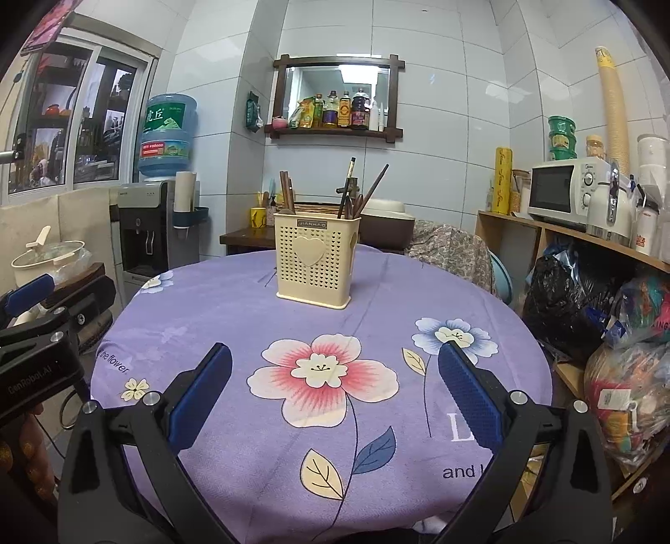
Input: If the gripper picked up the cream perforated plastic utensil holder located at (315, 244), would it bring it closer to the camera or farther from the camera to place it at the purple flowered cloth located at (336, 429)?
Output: Closer
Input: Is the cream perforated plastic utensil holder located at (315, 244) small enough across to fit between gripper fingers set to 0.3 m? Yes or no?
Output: Yes
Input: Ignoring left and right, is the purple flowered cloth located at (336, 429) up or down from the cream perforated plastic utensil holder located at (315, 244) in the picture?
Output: Down
